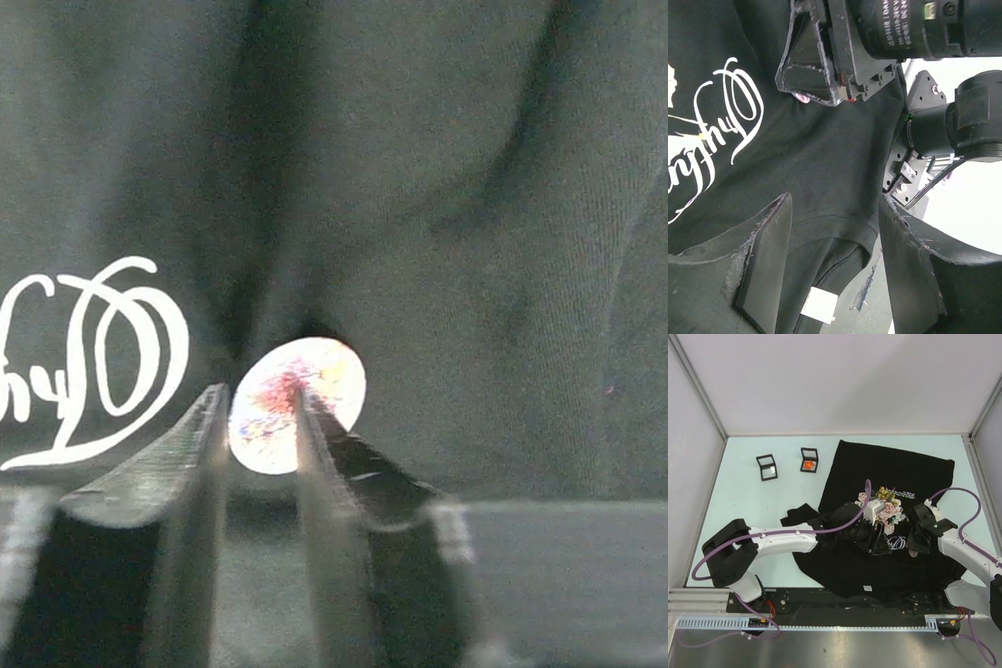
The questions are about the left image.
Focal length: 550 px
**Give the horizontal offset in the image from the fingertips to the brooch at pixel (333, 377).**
About 1.9 centimeters right, I think.

